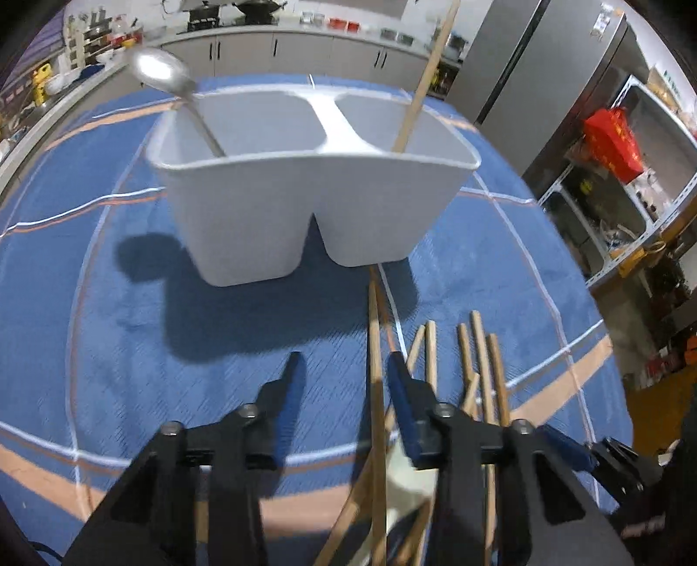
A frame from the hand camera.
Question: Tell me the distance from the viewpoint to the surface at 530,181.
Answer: Around 115.9 cm

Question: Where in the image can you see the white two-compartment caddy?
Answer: 314,205

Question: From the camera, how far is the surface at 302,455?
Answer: Around 11.3 cm

